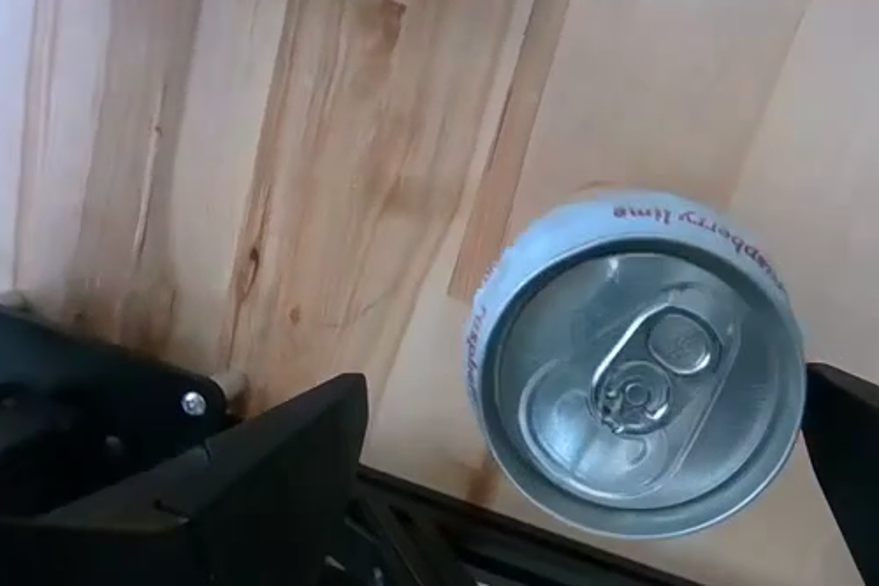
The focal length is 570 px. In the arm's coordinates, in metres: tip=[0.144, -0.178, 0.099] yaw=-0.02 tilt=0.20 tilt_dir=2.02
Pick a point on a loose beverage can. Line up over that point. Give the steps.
Loose beverage can: at (644, 388)
Spot straight below the gripper: (569, 399)
Error right in the image ≈ 0.012 m
Error up in the image ≈ 0.006 m
Image right, in the arm's axes = (cos(yaw), sin(yaw)) = (cos(-0.02), sin(-0.02)) = (1.000, -0.020)
Image up, in the arm's axes = (-sin(yaw), cos(yaw)) = (0.020, 1.000)
Move = error right * image right + error up * image up = 0.012 * (1.000, -0.020) + 0.006 * (0.020, 1.000) = (0.012, 0.006) m
Goal = tip + move = (0.144, -0.178) + (0.012, 0.006) = (0.156, -0.172) m
Length of the move = sqrt(0.012^2 + 0.006^2) = 0.013 m
Lined up to begin with (within 0.02 m)? 0.013 < 0.02, so yes
